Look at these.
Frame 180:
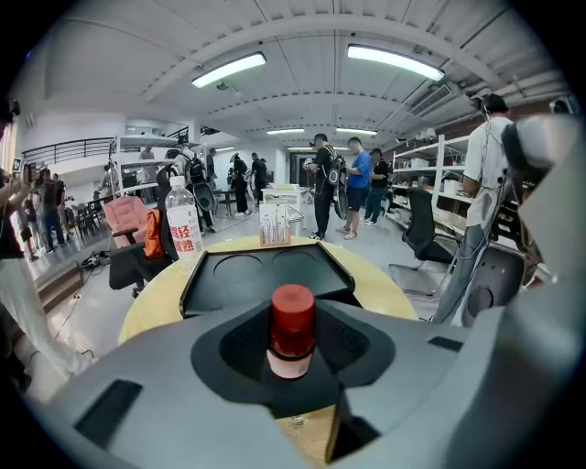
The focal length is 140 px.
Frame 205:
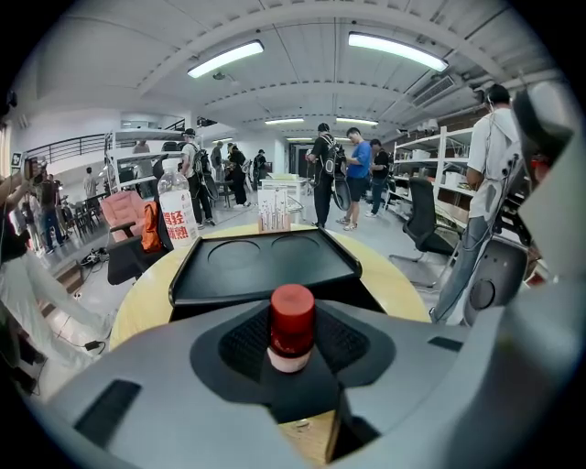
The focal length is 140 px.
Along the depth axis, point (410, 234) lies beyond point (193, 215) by 0.86 m.
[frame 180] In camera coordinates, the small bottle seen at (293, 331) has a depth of 0.09 m.
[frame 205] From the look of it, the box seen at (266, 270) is 0.18 m from the camera.
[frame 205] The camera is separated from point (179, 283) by 0.13 m.
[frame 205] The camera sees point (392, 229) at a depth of 2.43 m.
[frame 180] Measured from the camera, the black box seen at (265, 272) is 0.22 m away.
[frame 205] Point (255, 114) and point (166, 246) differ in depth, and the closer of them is point (166, 246).
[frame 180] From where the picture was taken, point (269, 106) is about 2.77 m away.
